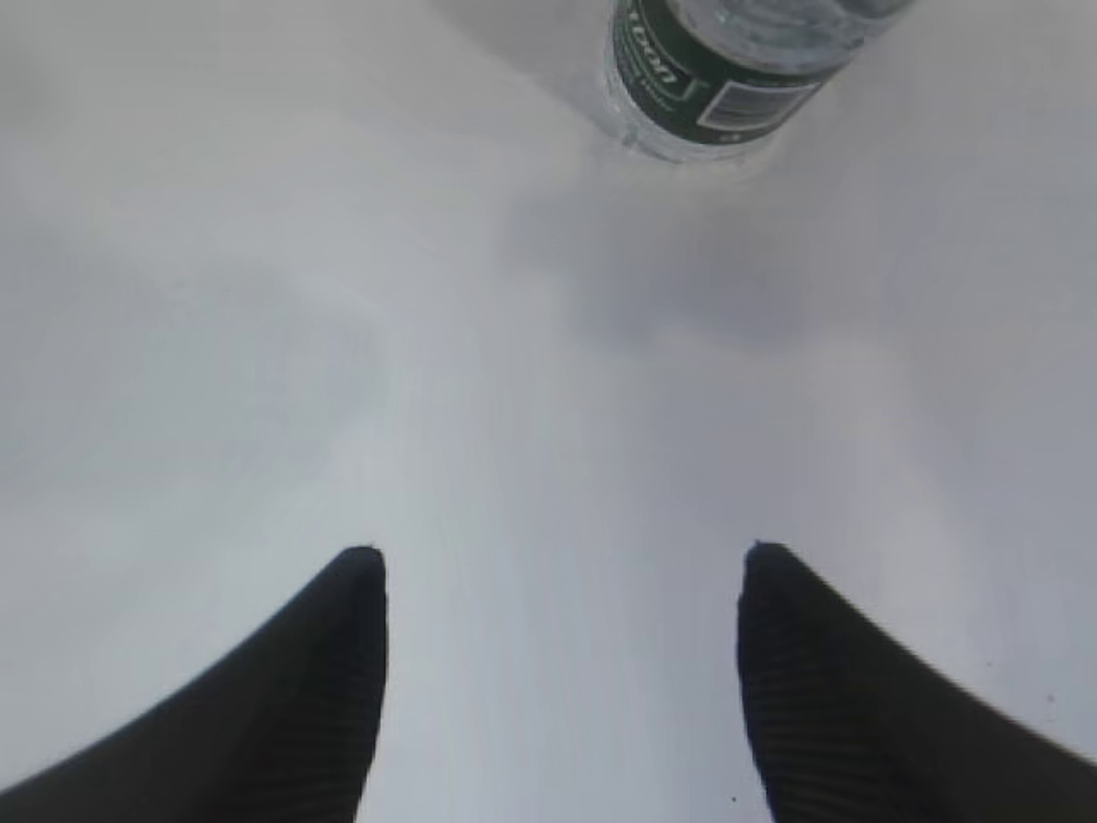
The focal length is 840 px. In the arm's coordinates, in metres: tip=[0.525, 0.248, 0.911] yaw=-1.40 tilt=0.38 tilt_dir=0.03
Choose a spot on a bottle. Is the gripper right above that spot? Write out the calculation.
Bottle: at (707, 76)
Spot straight below the gripper: (533, 495)
Gap right in the picture ~ 0.035 m
Gap up in the picture ~ 0.101 m
Picture right, in the arm's axes = (cos(yaw), sin(yaw)) = (cos(-1.40), sin(-1.40)) = (0.170, -0.985)
Picture up, in the arm's axes = (-sin(yaw), cos(yaw)) = (0.985, 0.170)
Move = gap right * picture right + gap up * picture up = 0.035 * (0.170, -0.985) + 0.101 * (0.985, 0.170) = (0.105, -0.017) m
New position = tip + move = (0.525, 0.248) + (0.105, -0.017) = (0.630, 0.231) m
Length of the move = sqrt(0.105**2 + (-0.017)**2) = 0.106 m
Lined up (within 0.02 m)? 0.106 >= 0.02, so no
